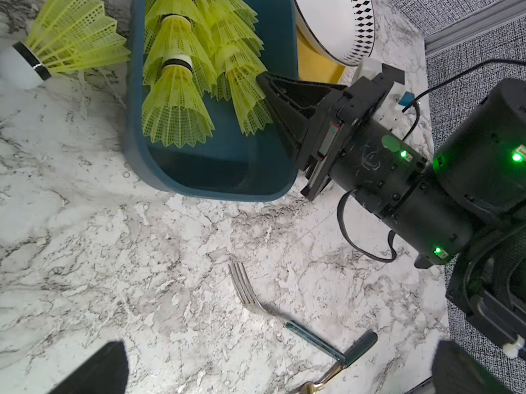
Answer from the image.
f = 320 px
Scanning the gripper left-to-right across the camera view, does it line up with the teal handle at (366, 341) after or before crossing where it is now? after
From the viewpoint of someone facing the lens, which side is the teal handle on when compared to the shuttlecock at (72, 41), left or right? left
Which statement about distance from the camera is false: the shuttlecock is nearer or the teal handle is nearer? the teal handle is nearer
Cropping in from just one edge, from which edge, top or bottom, would the teal handle survive longer than the shuttlecock? top
Relative to the shuttlecock, is a rightward gripper move in the camera view a move toward or away from it? away from
